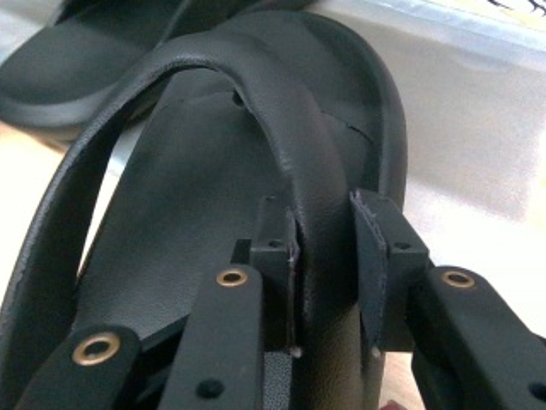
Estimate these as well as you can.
Find the real distance, not the image one, between pixel (403,272) and pixel (429,234).
Best guess: 116 mm.
Does the gap between the lens and pixel (393,390) exceed 300 mm?
no
Compare the depth of pixel (429,234) and pixel (403,272); which is closer to the camera?
It's pixel (403,272).
How much further from the lens than pixel (458,316) is pixel (386,110)?
Roughly 83 mm farther from the camera.
